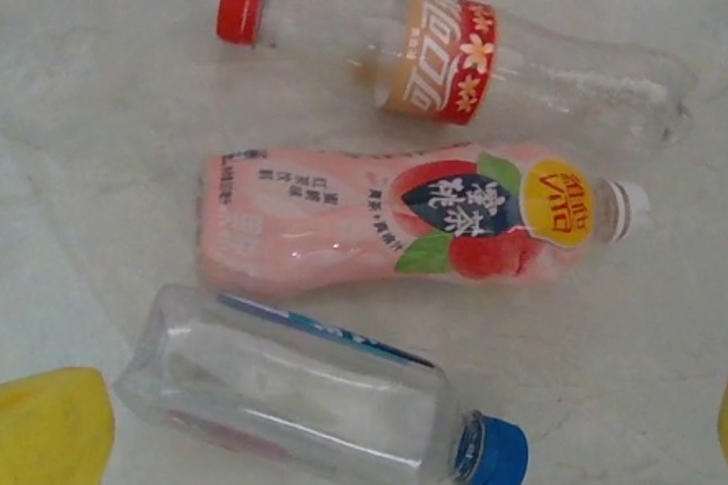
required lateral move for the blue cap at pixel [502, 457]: Right.
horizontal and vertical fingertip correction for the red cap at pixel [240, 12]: 7.7 centimeters left / 0.4 centimeters up.
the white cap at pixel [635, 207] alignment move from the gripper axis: 10.7 centimeters right / 8.3 centimeters down.
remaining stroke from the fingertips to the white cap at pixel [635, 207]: 19.7 centimeters.
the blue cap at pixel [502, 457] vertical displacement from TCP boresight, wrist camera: 15.2 centimeters down.
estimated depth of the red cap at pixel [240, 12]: 28.9 centimeters.
